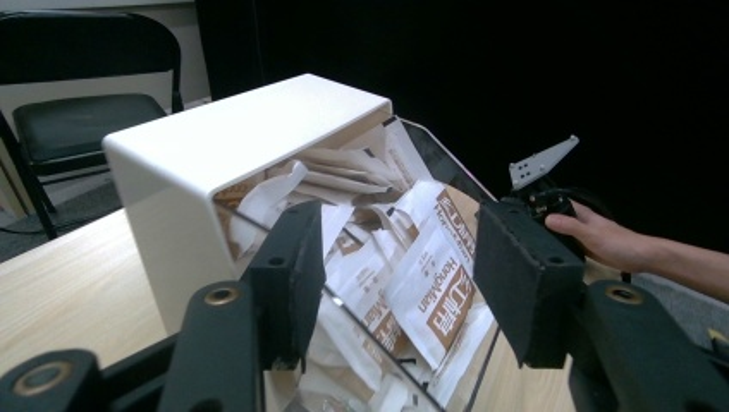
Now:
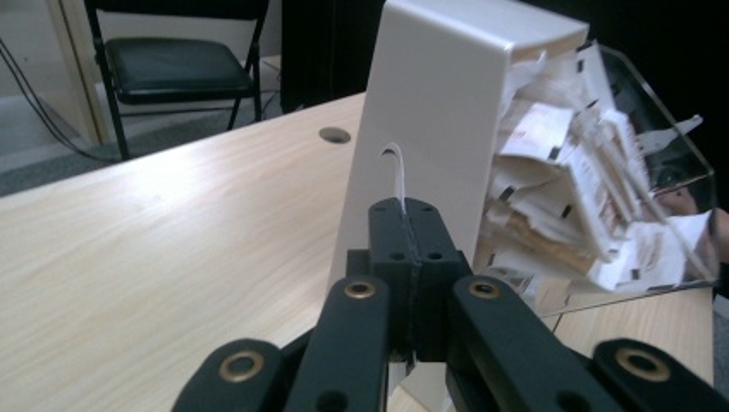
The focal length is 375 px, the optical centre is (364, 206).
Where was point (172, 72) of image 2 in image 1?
[90, 134]
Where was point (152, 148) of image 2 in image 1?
[86, 211]
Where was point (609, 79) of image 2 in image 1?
[419, 151]
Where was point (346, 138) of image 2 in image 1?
hidden
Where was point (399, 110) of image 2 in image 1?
[157, 243]
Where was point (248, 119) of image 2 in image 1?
hidden
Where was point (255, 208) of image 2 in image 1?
[134, 300]
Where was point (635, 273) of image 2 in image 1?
[418, 395]
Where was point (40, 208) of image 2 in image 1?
out of view
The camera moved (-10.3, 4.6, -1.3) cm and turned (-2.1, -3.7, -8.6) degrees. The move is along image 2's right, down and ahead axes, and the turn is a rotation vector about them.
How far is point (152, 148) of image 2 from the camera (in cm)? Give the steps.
Same point in image 1: (86, 211)
Lens distortion: small
Without the rotation = (86, 211) rotated by (2.1, 3.7, 8.6) degrees = (124, 159)
Shift in x = 124 - 152 = -28 px
Pixels from centre = 124 - 364 = -240 px
Depth = (focal length * move right - pixels from centre * move ahead) / shift = (375 * (-10.3) - (-240) * (-1.3)) / (-28) = (-3862.5 - 312) / (-28) = -4174.5 / (-28) = 149.1 cm
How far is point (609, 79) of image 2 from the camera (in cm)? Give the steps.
Same point in image 1: (419, 151)
Lens distortion: small
Without the rotation = (419, 151) rotated by (2.1, 3.7, 8.6) degrees = (453, 147)
Shift in x = 453 - 609 = -156 px
Pixels from centre = 453 - 364 = 89 px
Depth = (focal length * move right - pixels from centre * move ahead) / shift = (375 * (-10.3) - 89 * (-1.3)) / (-156) = (-3862.5 - (-115.7)) / (-156) = -3746.8 / (-156) = 24.0 cm
